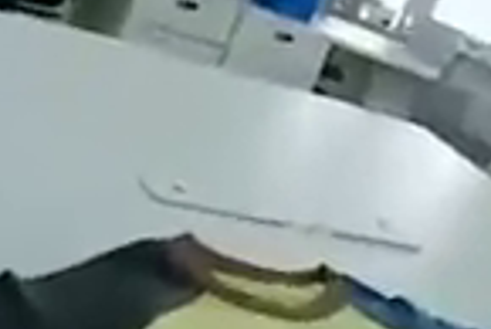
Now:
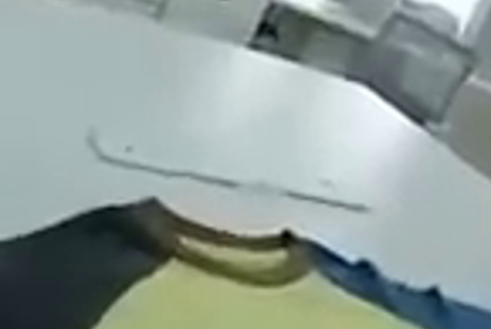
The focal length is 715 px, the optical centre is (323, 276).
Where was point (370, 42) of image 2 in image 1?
[433, 83]
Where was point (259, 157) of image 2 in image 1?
[307, 197]
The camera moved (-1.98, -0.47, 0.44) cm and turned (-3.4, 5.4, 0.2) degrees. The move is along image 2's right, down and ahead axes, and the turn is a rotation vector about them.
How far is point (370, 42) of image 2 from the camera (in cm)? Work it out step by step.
Same point in image 1: (433, 83)
Lens distortion: too large to triangulate
Estimated depth ~ 297.4 cm
